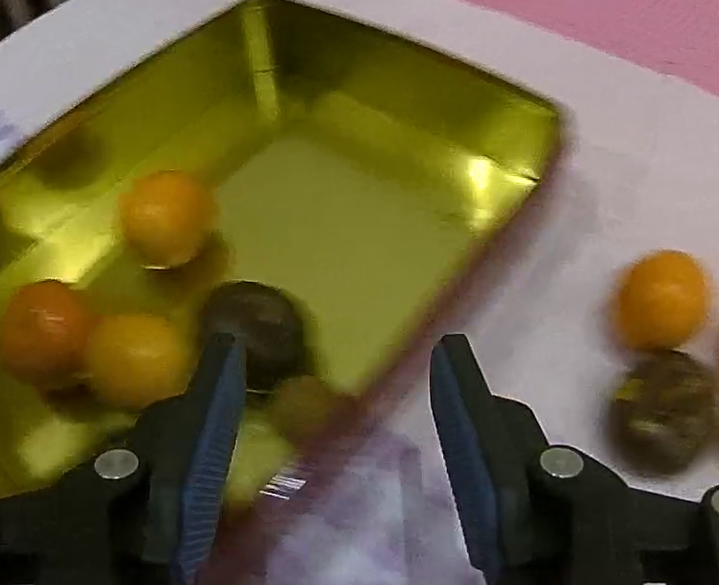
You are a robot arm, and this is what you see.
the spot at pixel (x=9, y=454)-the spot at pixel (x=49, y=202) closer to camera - the spot at pixel (x=9, y=454)
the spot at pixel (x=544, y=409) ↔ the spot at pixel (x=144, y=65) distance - 8.6 inches
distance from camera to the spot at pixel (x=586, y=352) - 8.0 inches
